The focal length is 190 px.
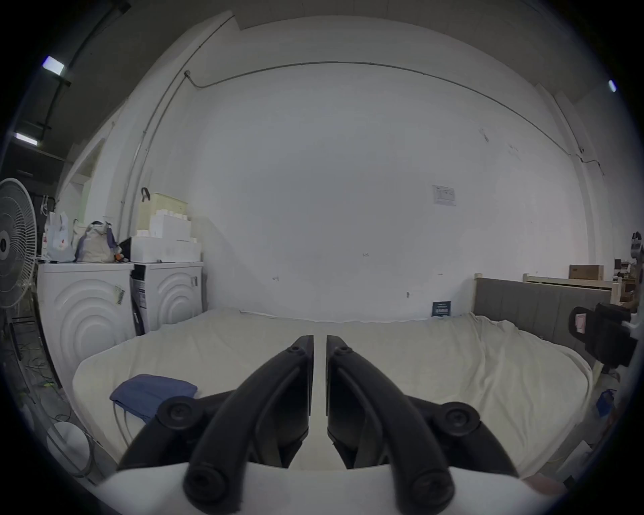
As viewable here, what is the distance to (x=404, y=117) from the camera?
133.5 centimetres

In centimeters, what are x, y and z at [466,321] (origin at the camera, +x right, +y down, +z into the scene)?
(99.3, 43.3, 102.3)

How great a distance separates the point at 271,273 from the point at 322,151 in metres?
1.039

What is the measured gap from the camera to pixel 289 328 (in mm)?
1014

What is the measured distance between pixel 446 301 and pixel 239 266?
1.654 m

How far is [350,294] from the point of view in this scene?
132.4cm

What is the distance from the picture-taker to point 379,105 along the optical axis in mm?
1351

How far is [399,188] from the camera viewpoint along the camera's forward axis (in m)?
1.329

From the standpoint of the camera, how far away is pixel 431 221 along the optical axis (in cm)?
130.4

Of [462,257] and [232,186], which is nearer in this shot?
[462,257]

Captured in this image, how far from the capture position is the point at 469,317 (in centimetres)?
107.5

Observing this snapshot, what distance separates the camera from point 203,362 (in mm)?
538

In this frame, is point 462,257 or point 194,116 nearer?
point 462,257

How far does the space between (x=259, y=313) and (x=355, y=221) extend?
3.064 feet

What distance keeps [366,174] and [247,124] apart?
1.235 m

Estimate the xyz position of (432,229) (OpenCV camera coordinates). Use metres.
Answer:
(0.849, -0.223, 1.302)

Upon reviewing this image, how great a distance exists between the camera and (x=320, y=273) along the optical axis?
1345mm

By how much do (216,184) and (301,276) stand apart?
3.655 ft

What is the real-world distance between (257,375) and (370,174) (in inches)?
59.48

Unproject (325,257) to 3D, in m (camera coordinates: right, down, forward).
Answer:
(0.024, -0.005, 1.348)
